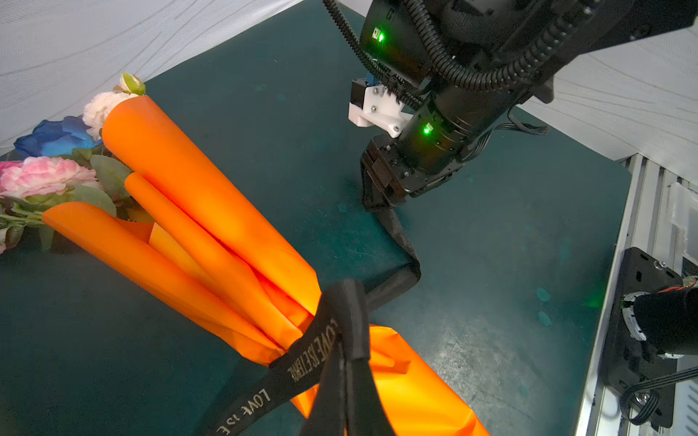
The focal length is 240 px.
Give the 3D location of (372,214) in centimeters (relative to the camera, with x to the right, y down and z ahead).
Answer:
(3.7, 0.4, 33.7)

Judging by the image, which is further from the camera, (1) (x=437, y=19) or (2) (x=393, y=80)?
(2) (x=393, y=80)

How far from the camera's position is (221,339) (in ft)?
0.789

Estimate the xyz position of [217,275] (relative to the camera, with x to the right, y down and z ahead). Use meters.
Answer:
(-0.116, 0.054, 0.221)

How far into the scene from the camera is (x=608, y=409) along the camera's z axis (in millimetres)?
268

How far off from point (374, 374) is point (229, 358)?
14.8 centimetres

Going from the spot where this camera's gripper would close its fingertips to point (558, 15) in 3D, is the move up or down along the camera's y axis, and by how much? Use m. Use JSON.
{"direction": "up", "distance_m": 0.145}

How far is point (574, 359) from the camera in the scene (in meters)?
0.287

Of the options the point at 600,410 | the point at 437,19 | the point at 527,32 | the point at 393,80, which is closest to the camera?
the point at 527,32

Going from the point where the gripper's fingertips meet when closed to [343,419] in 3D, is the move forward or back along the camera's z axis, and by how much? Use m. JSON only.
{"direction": "back", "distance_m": 0.035}

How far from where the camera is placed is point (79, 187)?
0.257 m

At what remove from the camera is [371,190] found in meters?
0.300

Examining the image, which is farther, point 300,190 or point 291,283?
point 300,190

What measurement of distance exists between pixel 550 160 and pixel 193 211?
0.530 meters

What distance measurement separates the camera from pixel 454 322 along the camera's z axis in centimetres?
28.9

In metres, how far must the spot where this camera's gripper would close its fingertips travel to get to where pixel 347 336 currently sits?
0.017

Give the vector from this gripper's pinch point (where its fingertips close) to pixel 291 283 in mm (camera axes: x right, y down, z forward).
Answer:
(-52, 14, 142)

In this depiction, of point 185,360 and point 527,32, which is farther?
point 185,360

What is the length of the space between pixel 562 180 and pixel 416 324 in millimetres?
340

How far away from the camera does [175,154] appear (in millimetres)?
239

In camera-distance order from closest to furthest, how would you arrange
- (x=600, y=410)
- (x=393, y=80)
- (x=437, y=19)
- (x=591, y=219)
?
(x=437, y=19)
(x=393, y=80)
(x=600, y=410)
(x=591, y=219)

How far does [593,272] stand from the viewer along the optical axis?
336 millimetres

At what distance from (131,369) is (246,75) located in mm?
411

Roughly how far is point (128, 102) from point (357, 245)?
281 millimetres

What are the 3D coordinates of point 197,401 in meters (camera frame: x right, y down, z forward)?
(-0.141, 0.169, 0.233)

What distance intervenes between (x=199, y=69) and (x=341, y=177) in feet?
1.007

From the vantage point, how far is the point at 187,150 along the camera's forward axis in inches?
9.81
